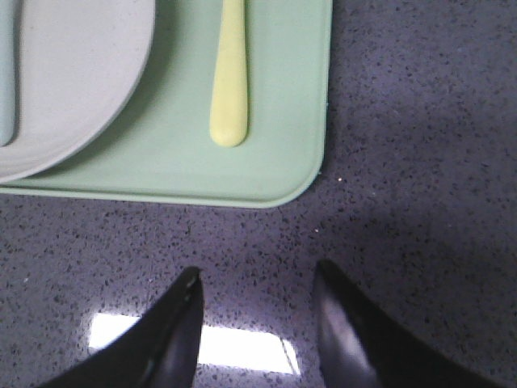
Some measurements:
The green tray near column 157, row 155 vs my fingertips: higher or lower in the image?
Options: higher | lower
higher
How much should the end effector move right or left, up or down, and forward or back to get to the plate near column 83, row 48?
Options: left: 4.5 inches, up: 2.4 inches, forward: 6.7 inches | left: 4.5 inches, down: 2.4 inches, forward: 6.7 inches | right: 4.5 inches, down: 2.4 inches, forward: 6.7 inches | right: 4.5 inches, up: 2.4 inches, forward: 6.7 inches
left: 4.5 inches, up: 2.4 inches, forward: 6.7 inches
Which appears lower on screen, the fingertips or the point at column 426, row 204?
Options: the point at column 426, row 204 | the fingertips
the fingertips
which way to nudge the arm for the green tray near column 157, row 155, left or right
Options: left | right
left
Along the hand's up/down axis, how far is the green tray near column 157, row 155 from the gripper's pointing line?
up: 0.1 inches
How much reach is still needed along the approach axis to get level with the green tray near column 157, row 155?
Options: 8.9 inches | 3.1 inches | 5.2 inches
5.2 inches
